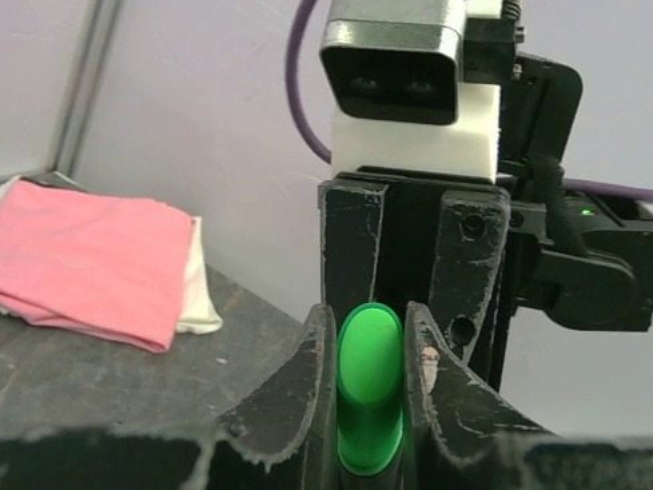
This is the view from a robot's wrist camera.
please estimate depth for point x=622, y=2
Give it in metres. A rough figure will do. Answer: Looks like 0.56 metres.
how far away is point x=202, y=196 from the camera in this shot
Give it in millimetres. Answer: Roughly 807 millimetres from the viewpoint.
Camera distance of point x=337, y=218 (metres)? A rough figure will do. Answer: 0.19 metres from the camera.
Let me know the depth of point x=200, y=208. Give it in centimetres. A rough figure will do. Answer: I'd estimate 81 centimetres.
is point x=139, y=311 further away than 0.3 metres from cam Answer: Yes
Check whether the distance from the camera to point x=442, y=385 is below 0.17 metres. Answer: Yes
